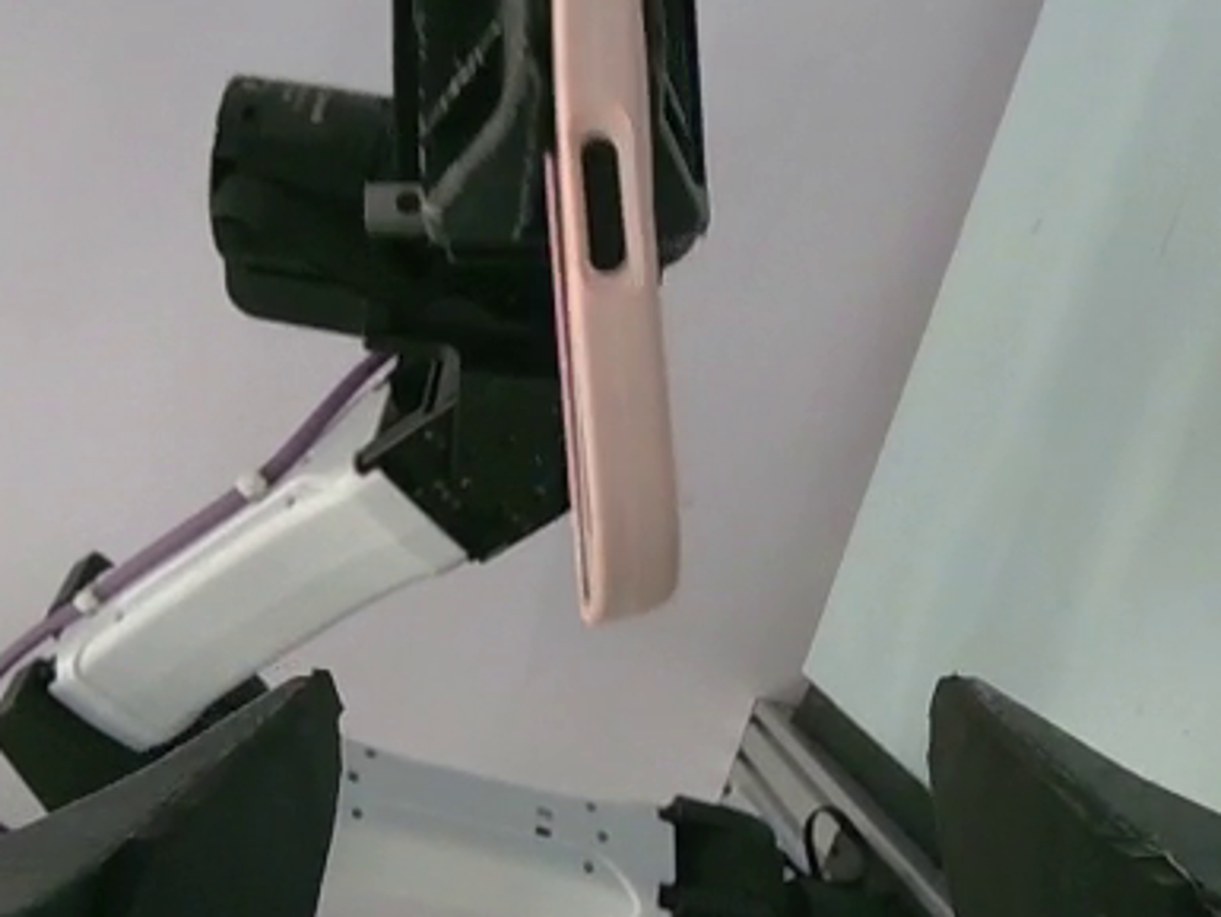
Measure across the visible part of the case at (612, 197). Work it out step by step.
Physical size ~ 1.4 cm
Edges: (550, 201), (651, 195)
Size in the image = sqrt((651 - 550)**2 + (201 - 195)**2) = 101 px
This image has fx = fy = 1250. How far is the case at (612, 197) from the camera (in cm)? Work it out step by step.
Distance from the camera = focal length * physical size / size in the image = 1250 * 1.4 / 101 = 17.3 cm
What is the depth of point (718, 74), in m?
0.843
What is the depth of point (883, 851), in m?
0.694
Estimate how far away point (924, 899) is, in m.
0.641
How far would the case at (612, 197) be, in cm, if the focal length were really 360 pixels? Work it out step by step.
Distance from the camera = focal length * physical size / size in the image = 360 * 1.4 / 101 = 5.0 cm
